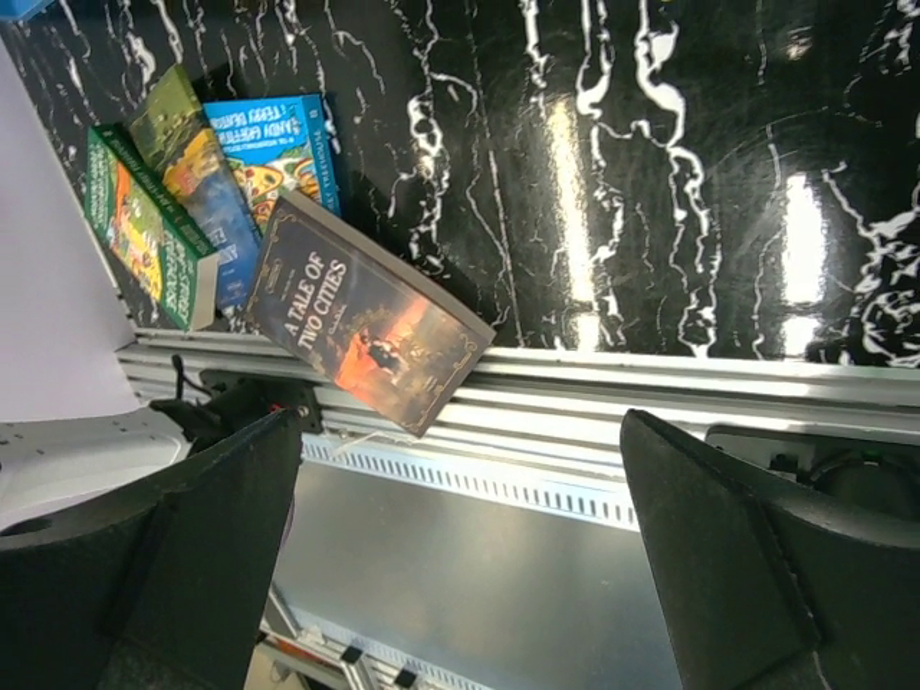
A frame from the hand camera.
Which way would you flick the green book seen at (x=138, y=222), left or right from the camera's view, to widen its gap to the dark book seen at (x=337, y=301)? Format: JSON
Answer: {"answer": "left"}
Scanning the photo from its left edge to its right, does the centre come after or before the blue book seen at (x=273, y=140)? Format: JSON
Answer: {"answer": "after"}
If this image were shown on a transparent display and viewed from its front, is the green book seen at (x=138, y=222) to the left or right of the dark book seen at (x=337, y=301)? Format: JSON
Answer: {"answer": "left"}
